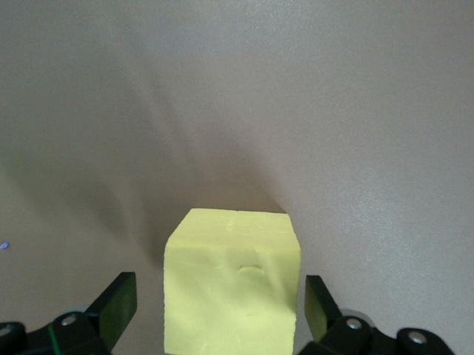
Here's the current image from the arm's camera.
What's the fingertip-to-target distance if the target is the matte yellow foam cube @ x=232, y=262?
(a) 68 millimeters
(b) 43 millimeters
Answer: b
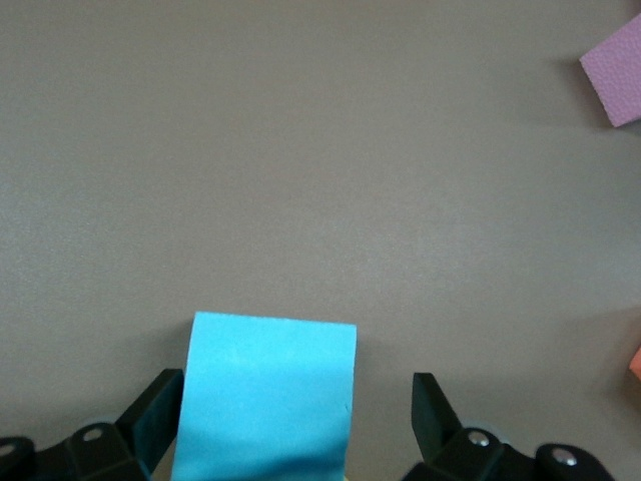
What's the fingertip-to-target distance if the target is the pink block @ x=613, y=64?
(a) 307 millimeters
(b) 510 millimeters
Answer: a
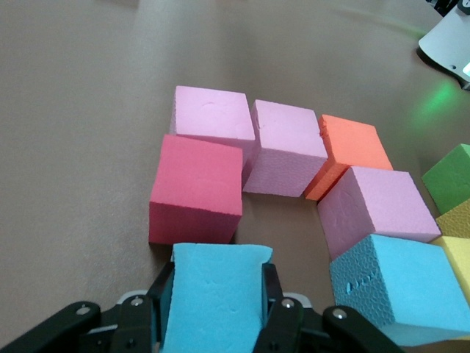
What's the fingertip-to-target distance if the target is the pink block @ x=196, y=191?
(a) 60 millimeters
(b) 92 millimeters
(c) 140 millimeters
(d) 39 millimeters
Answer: a
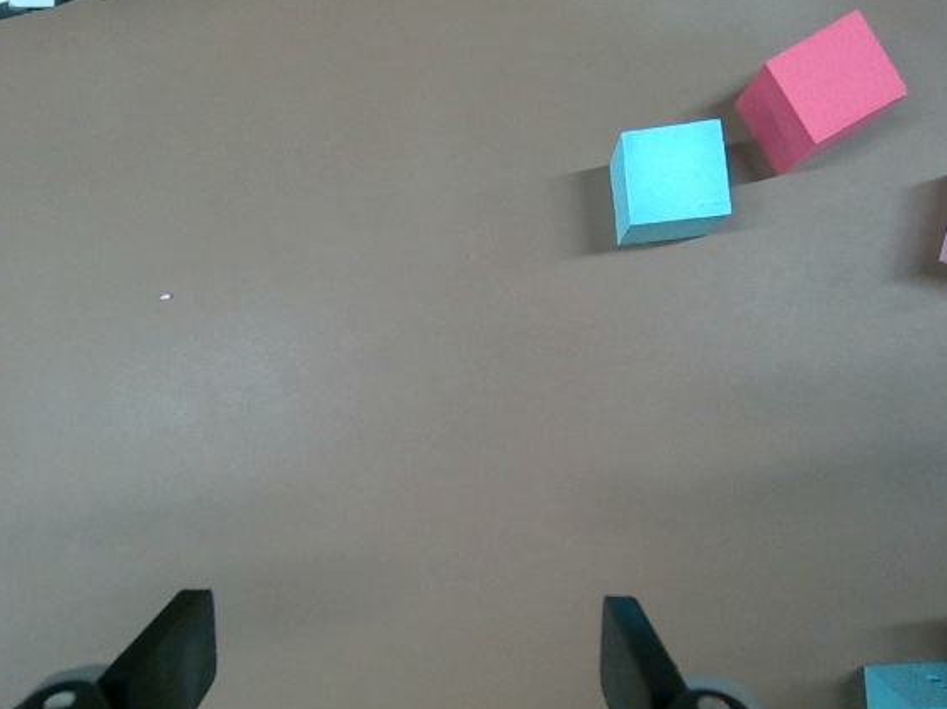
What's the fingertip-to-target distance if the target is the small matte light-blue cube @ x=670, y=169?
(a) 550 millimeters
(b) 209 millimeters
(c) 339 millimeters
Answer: c
